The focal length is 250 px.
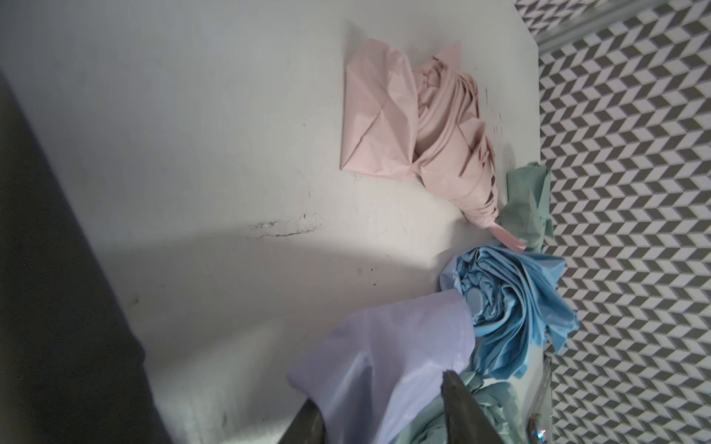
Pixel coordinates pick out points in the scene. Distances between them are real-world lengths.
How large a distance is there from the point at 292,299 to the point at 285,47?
125 millimetres

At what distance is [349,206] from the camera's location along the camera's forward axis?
161mm

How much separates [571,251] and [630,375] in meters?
0.287

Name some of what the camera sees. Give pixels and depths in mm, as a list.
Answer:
- pink sleeve [373, 115]: 160 mm

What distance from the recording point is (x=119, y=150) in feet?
0.283

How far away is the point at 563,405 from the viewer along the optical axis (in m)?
0.665

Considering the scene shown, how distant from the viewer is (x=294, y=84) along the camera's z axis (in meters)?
0.133

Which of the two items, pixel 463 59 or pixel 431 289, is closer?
pixel 431 289

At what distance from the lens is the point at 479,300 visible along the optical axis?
8.90 inches

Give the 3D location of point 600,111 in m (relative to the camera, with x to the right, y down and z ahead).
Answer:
(0.482, -0.259, 0.536)

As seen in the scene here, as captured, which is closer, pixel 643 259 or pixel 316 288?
pixel 316 288

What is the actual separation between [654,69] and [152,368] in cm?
80.8

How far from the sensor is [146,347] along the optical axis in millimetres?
91

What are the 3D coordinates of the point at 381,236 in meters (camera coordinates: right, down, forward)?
(0.005, -0.001, 0.184)

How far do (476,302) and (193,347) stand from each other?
20.9cm

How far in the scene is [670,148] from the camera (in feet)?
1.571

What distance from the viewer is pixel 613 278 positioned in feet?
1.846
